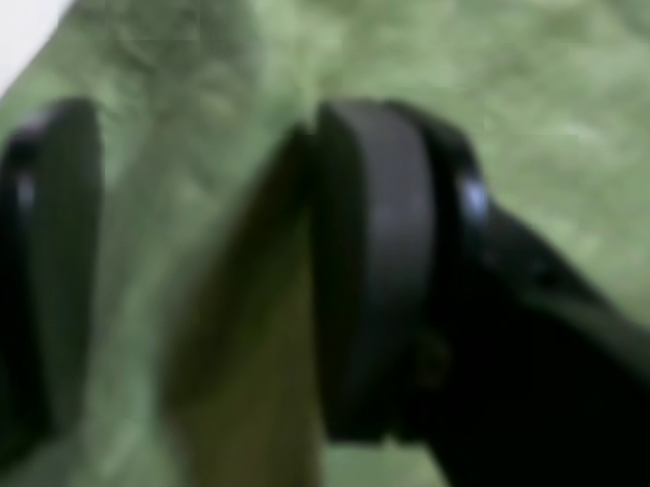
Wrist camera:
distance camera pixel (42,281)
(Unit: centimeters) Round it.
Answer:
8 cm
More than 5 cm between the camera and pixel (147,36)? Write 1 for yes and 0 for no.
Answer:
1
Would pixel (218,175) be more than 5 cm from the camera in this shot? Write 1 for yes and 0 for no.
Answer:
1
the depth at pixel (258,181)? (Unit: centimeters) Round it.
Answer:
12 cm
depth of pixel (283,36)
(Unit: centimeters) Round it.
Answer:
12 cm
